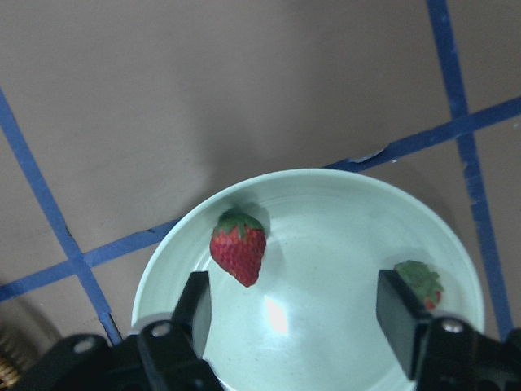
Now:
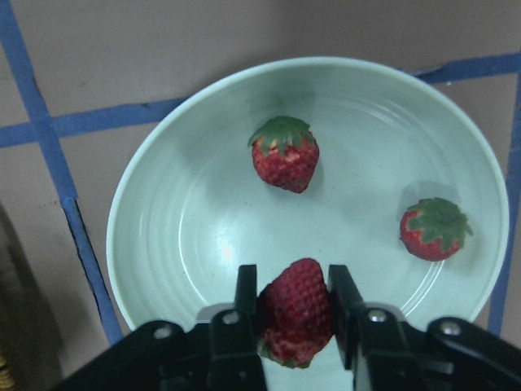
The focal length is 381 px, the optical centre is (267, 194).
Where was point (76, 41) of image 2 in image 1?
[92, 194]
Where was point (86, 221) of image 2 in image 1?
[121, 330]
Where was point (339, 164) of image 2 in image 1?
[315, 246]
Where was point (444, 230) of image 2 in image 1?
[417, 290]
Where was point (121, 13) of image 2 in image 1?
[121, 168]
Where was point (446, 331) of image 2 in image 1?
on the gripper
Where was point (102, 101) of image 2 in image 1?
[117, 234]
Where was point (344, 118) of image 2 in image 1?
[308, 210]
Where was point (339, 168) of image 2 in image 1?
[316, 250]
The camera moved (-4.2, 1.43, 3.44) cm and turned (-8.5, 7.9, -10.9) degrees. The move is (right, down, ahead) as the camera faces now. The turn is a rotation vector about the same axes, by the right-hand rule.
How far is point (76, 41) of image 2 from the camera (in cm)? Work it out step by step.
In image 1: (92, 194)
Lens distortion: small
Without the rotation = (92, 194) rotated by (8.5, -7.9, 10.9) degrees = (29, 93)
Disparity in y = 93 - 41 = 52 px
Pixels from centre = 93 - 194 = -101 px
Depth = (focal length × move down - pixels from centre × move ahead) / disparity = (381 × 1.43 - (-101) × 3.44) / 52 = (544.83 - (-347.44)) / 52 = 892.27 / 52 = 17.2 cm
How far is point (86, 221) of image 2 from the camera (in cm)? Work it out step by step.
In image 1: (121, 330)
Lens distortion: small
Without the rotation = (121, 330) rotated by (8.5, -7.9, 10.9) degrees = (45, 241)
Disparity in x = 45 - 86 = -41 px
Pixels from centre = 45 - 267 = -222 px
Depth = (focal length × move right - pixels from centre × move ahead) / disparity = (381 × (-4.2) - (-222) × 3.44) / (-41) = (-1600.2 - (-763.68)) / (-41) = -836.52 / (-41) = 20.4 cm
